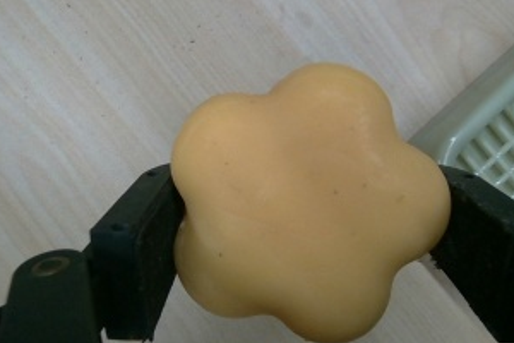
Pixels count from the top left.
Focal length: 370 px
the yellow flower-shaped soap depth value ... 7.5 centimetres
the yellow flower-shaped soap grasp width ... 5.5 centimetres
